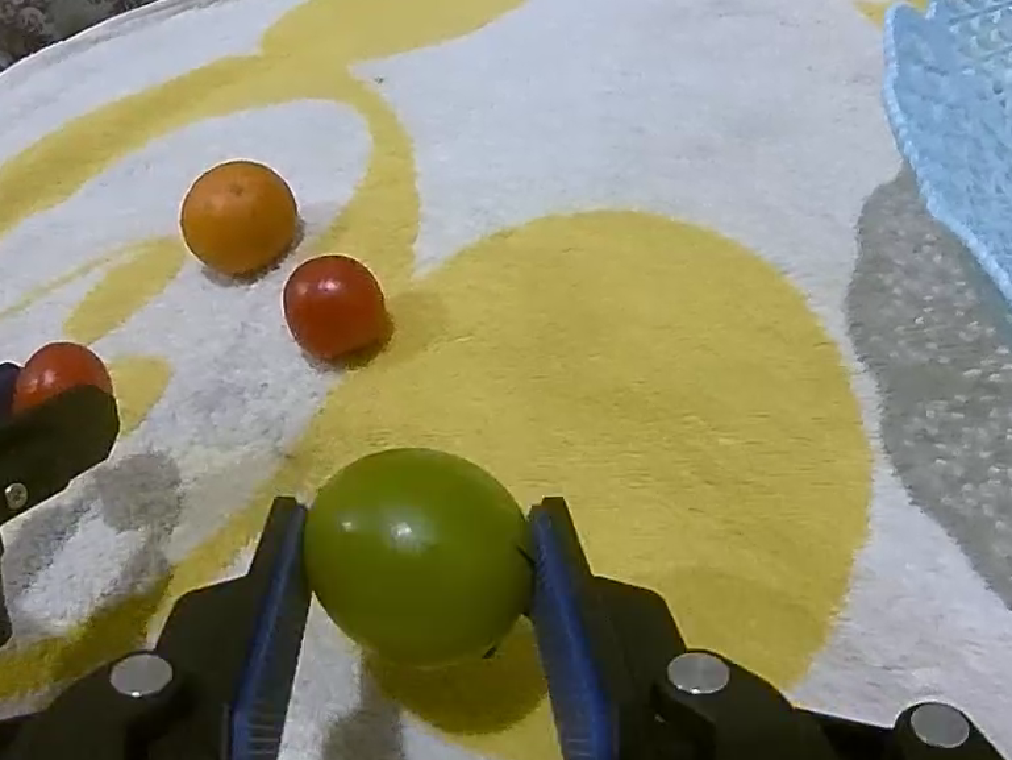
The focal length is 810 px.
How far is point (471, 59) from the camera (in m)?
0.328
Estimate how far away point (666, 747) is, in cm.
7.1
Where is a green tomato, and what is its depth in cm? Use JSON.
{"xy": [417, 548], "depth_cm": 10.9}
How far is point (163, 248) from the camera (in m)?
0.308
